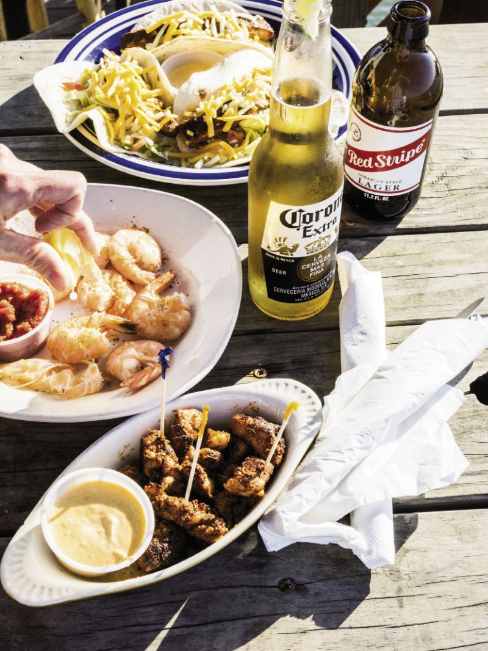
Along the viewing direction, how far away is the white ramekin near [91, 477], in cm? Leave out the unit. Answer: 62.2
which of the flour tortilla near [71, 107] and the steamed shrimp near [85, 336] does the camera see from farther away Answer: flour tortilla
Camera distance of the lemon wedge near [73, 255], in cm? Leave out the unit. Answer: 76.2
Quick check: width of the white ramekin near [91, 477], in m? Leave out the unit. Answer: 0.073
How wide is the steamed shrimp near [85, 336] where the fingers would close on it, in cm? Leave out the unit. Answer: 3.4
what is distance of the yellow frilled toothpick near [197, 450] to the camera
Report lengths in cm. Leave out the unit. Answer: 61.4
